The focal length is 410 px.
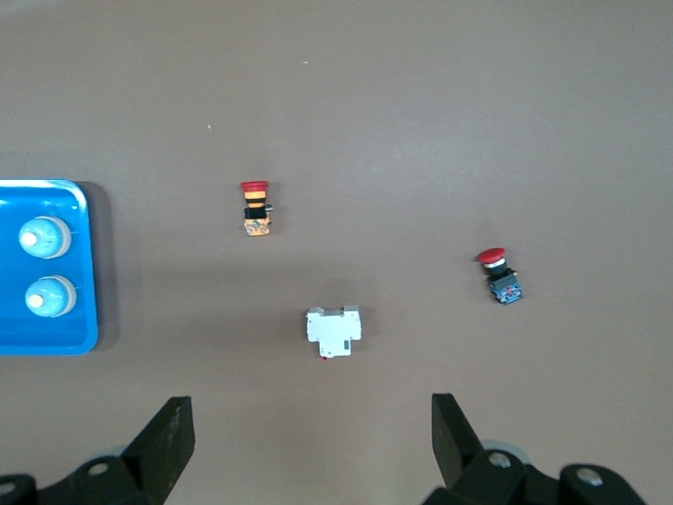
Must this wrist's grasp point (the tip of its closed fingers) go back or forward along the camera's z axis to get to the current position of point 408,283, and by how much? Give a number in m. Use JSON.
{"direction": "forward", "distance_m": 0.447}

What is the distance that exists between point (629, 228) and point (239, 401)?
64.5cm

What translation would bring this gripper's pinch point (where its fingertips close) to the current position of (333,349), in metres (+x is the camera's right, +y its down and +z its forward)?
(0.003, 0.079, 0.428)

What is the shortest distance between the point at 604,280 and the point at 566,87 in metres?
0.284

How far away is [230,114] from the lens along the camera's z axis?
588 millimetres

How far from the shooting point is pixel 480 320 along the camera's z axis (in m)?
0.614

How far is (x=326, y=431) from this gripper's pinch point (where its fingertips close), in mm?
533

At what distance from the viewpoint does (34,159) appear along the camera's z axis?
0.608m

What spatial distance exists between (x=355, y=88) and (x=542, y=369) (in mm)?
505

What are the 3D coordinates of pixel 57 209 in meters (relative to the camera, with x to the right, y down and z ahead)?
(-0.429, -0.067, 0.613)

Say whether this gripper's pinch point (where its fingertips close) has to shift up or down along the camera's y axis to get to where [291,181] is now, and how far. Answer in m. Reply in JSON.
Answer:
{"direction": "up", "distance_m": 0.166}

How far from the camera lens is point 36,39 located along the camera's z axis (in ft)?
1.919

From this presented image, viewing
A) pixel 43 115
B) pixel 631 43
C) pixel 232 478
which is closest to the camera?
pixel 631 43

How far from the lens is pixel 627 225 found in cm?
58.6

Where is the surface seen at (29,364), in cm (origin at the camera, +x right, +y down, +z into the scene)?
(-50.0, 17.9, 65.2)

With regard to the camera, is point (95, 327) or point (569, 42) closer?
point (569, 42)

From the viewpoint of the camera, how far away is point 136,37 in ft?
1.901

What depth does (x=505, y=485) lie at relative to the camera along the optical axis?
0.094 metres

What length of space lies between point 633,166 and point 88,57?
801mm

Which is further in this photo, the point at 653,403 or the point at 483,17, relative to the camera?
the point at 653,403

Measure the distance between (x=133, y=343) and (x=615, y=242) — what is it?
2.460 feet

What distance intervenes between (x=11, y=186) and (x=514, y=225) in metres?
0.734

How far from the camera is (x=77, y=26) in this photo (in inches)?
22.86

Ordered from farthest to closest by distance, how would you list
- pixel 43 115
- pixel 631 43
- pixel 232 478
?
pixel 232 478, pixel 43 115, pixel 631 43

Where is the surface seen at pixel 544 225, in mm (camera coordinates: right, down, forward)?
(300, -42, 591)

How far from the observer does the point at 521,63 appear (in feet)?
1.849

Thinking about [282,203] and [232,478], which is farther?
[232,478]
